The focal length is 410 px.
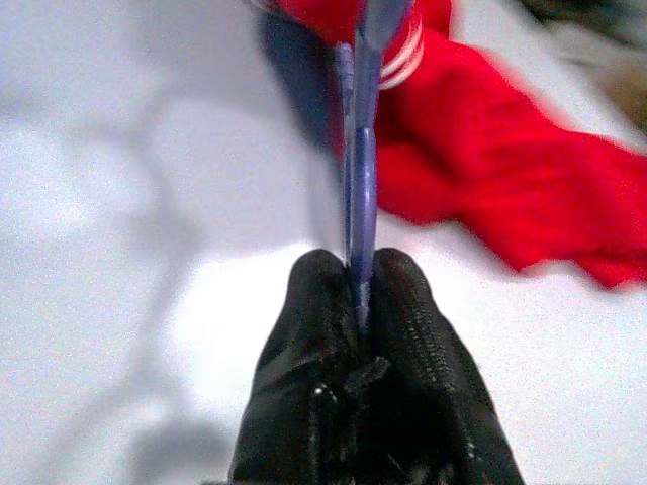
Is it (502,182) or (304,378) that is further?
(502,182)

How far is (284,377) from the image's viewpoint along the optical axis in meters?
0.061

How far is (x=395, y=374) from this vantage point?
6.4 centimetres

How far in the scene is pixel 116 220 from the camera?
0.174 m

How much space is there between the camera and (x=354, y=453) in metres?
0.062

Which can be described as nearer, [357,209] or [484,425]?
[484,425]

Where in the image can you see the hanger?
[361,151]

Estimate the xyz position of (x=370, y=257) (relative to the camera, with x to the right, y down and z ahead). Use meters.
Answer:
(0.010, 0.004, 0.084)

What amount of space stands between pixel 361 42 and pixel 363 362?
5.4 cm

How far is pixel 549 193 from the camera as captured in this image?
26.0 centimetres

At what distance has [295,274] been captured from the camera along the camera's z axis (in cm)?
8.1

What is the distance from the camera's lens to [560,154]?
25.3cm

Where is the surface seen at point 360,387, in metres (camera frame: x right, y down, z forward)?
(0.006, 0.023, 0.063)

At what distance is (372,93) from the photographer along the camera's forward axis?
0.075 meters

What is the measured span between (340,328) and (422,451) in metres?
0.021

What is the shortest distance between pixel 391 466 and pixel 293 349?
2.3cm
